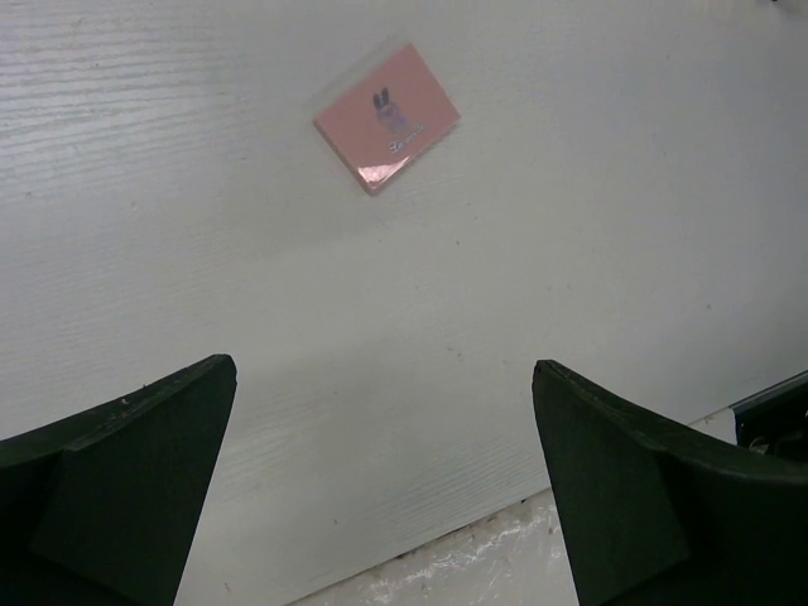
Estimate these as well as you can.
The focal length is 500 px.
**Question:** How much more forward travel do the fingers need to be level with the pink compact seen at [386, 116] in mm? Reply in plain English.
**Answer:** I'd say 181 millimetres.

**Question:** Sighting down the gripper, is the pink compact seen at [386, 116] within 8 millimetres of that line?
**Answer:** no

